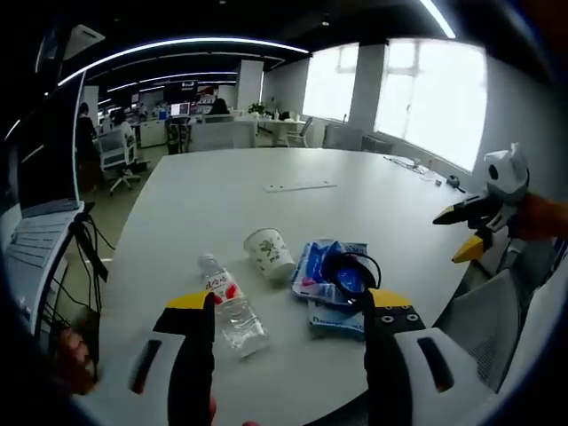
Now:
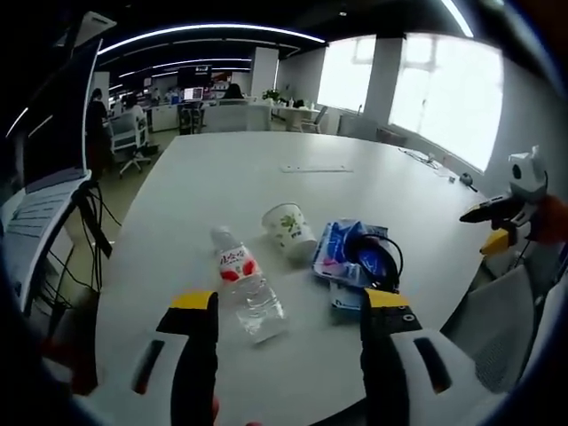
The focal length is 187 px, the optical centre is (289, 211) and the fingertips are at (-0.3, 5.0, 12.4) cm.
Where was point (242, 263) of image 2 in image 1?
[225, 287]
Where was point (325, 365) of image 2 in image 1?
[306, 375]
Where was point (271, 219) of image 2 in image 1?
[251, 244]
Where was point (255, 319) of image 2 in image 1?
[239, 337]
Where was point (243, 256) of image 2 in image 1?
[226, 281]
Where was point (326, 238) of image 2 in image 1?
[304, 258]
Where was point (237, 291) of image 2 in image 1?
[222, 312]
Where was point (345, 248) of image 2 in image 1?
[323, 267]
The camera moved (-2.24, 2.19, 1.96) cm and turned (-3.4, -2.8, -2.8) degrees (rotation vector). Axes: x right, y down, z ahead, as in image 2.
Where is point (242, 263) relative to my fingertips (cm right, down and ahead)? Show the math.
In image 1: (225, 287)
Lens distortion: too large to triangulate
Estimated depth ≈ 21.1 cm
Right of the camera ≈ -5.6 cm
Down from the camera ≈ 6.1 cm
From the fingertips = (right, down, depth) − fingertips = (-5.6, 6.1, 21.1) − (-0.3, 5.0, 12.4) = (-5.3, 1.1, 8.7) cm
Between the fingers? no
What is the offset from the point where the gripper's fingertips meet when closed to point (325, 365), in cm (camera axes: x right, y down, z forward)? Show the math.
In image 1: (306, 375)
Lens distortion: too large to triangulate
Estimated depth ≈ 16.1 cm
Right of the camera ≈ 4.2 cm
Down from the camera ≈ 18.0 cm
From the fingertips = (right, down, depth) − fingertips = (4.2, 18.0, 16.1) − (-0.3, 5.0, 12.4) = (4.5, 13.0, 3.7) cm
Between the fingers? no
